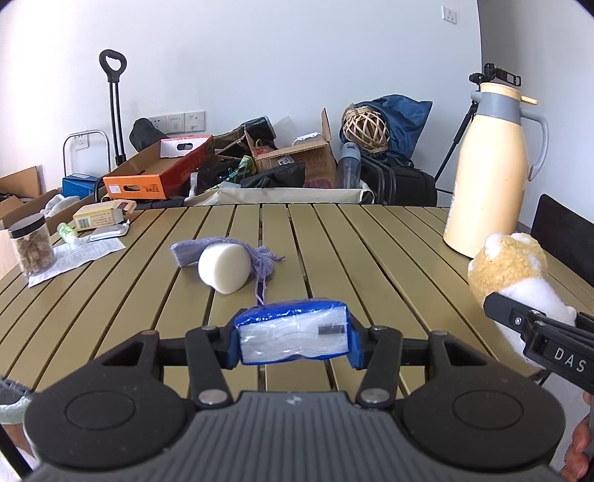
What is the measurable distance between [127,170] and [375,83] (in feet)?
3.421

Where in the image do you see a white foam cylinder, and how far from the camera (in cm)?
[224, 267], 31.0 cm

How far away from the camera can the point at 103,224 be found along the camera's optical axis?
50.9 cm

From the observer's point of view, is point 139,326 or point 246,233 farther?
point 246,233

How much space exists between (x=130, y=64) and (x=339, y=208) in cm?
111.6

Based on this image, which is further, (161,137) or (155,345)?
(161,137)

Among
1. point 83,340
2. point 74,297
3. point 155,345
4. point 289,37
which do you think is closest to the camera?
point 155,345

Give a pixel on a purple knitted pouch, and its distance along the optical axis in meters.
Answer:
[260, 260], 0.343 meters

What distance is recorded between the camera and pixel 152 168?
2.761 ft

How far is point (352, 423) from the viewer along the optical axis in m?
0.050

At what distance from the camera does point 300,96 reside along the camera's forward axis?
1.034 meters

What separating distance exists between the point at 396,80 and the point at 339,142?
1.350 ft

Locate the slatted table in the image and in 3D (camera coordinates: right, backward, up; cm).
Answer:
(371, 260), at (11.8, -42.0, -1.9)

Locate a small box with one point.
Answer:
(102, 218)

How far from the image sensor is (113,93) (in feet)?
2.502

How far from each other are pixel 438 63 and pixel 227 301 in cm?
140.4

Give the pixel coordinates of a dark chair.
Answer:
(560, 230)

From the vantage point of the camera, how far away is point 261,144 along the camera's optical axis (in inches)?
37.99

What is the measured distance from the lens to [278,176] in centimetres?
67.7

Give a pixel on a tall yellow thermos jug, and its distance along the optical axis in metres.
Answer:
(490,174), 0.355 metres

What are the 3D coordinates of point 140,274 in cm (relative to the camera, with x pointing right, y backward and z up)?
(-23.0, -36.6, -4.0)

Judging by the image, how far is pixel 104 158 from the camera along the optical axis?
39.41 inches

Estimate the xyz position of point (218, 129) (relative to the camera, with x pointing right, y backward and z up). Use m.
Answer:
(-0.322, -1.061, 0.496)
